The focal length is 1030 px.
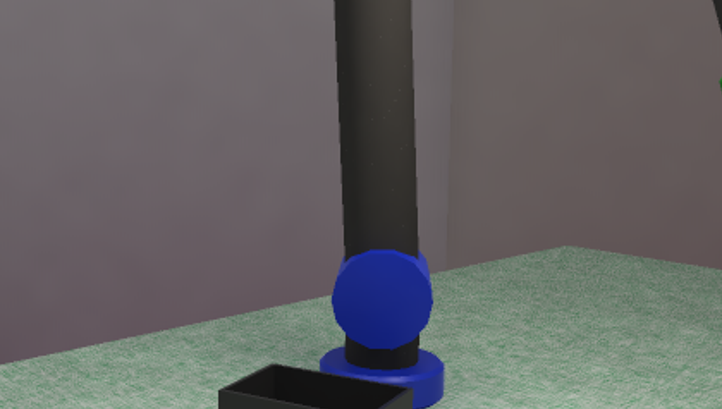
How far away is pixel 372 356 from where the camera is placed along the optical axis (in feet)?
3.191

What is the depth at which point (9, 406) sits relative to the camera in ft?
3.084

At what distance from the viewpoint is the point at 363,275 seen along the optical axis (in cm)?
94.6

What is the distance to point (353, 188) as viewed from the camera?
959 mm

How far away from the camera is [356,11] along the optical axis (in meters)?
0.929

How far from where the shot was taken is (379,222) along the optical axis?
3.126 ft

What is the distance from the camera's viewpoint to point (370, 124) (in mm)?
941

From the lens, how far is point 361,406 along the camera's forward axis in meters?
0.888

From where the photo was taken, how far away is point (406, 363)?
3.219ft
